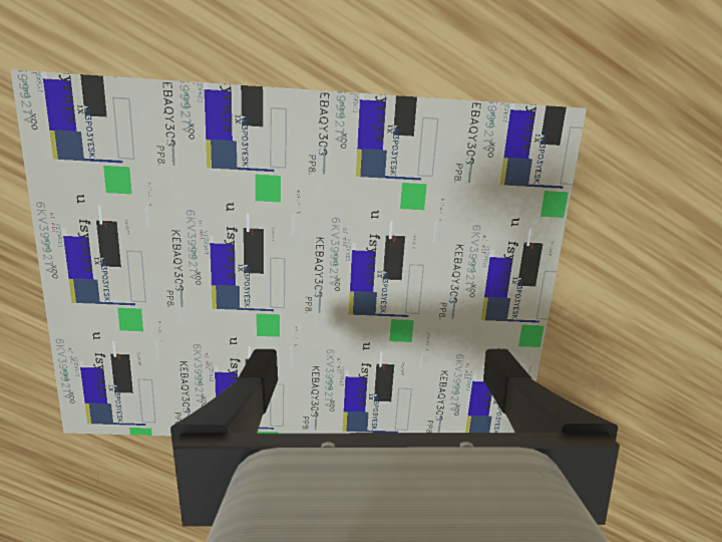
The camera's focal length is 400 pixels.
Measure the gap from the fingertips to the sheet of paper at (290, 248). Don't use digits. Ten centimetres
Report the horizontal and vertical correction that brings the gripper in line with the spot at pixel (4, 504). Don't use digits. Left: twenty-four centimetres, then down: fourteen centimetres
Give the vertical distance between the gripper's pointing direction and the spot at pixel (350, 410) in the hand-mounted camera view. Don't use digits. Down: seven centimetres
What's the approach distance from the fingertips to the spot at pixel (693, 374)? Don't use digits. Eight centimetres
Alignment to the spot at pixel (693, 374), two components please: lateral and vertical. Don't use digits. Right: twenty-one centimetres, then down: five centimetres
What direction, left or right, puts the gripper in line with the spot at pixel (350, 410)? Left
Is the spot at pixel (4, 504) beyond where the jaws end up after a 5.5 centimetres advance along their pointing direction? Yes
